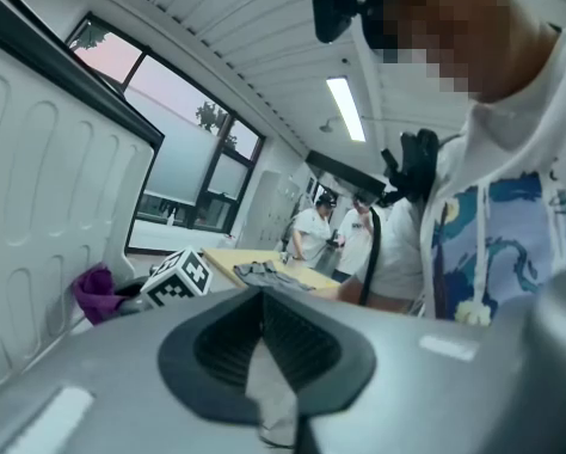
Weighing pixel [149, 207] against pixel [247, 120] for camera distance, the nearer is pixel [149, 207].
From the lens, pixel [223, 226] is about 10.1 feet away.
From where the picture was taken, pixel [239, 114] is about 8.2 feet away.
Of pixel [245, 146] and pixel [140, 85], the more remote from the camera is pixel [245, 146].
